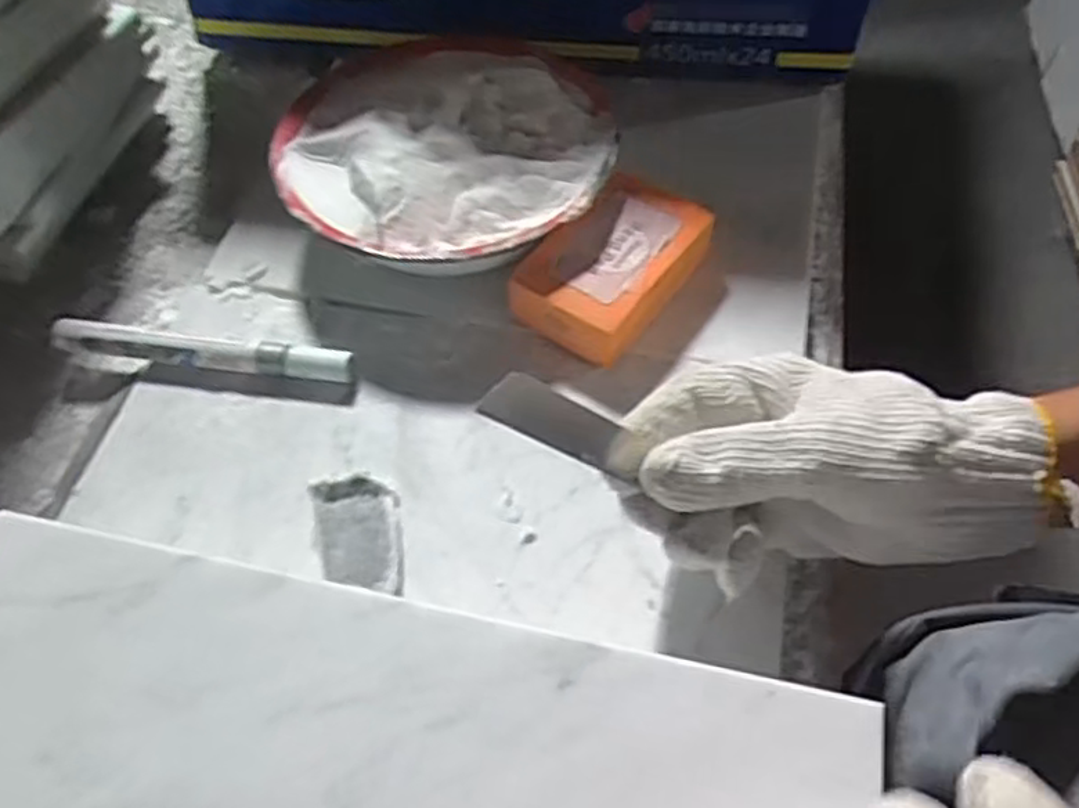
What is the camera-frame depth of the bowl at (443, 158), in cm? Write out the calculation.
Edge pixels: (269, 158), (616, 158)
Actual size parallel to the image plane ≈ 18.1 cm
Size in pixels = 616 − 269 = 347 px
Focal length ≈ 890 px
Depth = focal length × actual size / size in pixels = 890 × 18.1 / 347 = 46.4 cm
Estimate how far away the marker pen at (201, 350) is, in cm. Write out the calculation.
Edge pixels: (50, 333), (353, 368)
Actual size parallel to the image plane ≈ 14.5 cm
Size in pixels = √((353 − 50)² + (368 − 333)²) = 305 px
Depth = focal length × actual size / size in pixels = 890 × 14.5 / 305 = 42.3 cm
